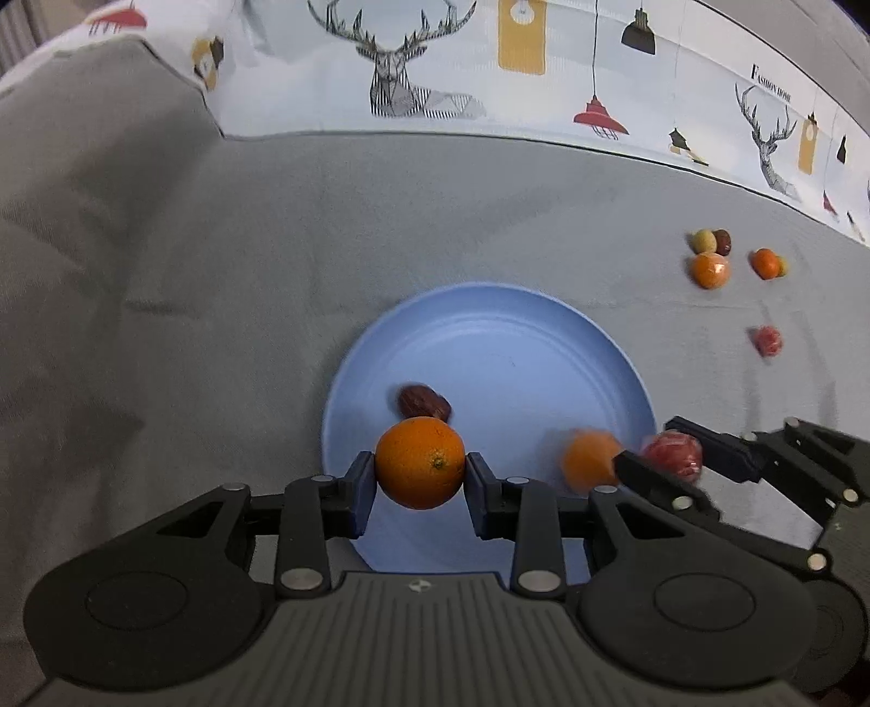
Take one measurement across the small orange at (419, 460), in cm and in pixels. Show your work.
True span ≈ 3.4 cm
Edges: (419, 417), (419, 509)
Span in the image = 509 - 417 = 92 px
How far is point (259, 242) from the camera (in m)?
0.273
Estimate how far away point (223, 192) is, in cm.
28.1
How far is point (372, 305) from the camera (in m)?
0.264
